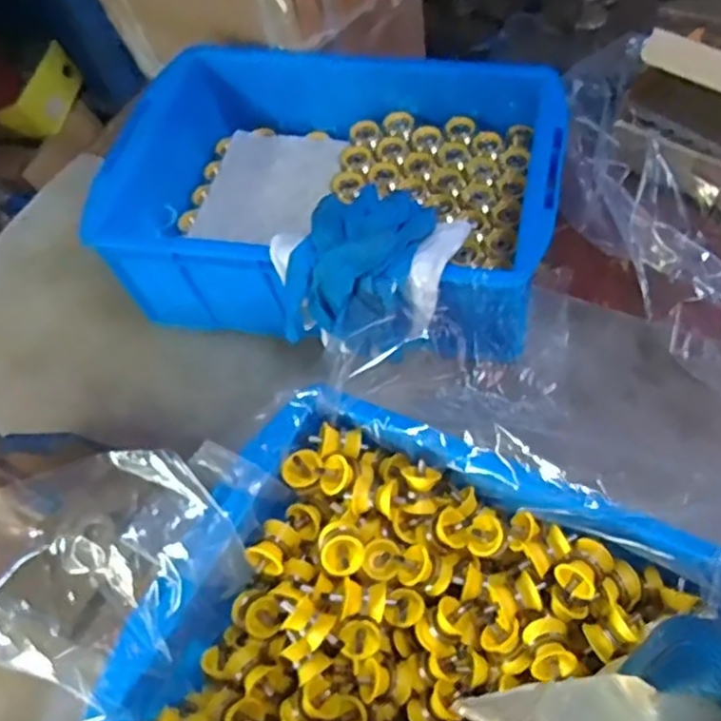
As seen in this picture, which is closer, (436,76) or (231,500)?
(231,500)

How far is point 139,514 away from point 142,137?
1.197 ft

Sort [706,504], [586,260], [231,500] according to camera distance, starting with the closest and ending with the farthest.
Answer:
[231,500] → [706,504] → [586,260]

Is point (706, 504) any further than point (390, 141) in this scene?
No

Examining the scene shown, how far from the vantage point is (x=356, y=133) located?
62.9 cm

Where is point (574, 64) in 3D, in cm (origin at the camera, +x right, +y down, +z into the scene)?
(20.1, -27.0, 61.8)

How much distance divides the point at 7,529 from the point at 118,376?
262 mm

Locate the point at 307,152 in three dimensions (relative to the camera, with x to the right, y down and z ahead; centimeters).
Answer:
(-4.3, -19.2, 66.8)

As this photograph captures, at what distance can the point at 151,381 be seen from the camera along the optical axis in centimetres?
61.4

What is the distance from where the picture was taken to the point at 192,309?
607 millimetres

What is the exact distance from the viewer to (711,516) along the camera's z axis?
0.462 metres

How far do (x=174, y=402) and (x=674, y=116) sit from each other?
0.503 m

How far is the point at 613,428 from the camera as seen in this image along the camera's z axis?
0.495 m

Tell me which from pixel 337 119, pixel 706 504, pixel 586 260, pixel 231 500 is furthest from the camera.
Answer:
pixel 337 119

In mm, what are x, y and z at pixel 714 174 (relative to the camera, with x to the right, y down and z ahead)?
(310, -161, 554)

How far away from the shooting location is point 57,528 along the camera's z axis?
38.6 centimetres

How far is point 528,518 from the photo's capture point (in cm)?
38.6

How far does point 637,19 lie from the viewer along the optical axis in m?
0.721

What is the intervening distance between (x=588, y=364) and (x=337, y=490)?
0.237m

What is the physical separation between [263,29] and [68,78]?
1.039m

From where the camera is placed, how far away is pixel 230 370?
0.603 metres

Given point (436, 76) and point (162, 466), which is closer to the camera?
point (162, 466)

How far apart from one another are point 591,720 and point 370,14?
624 millimetres
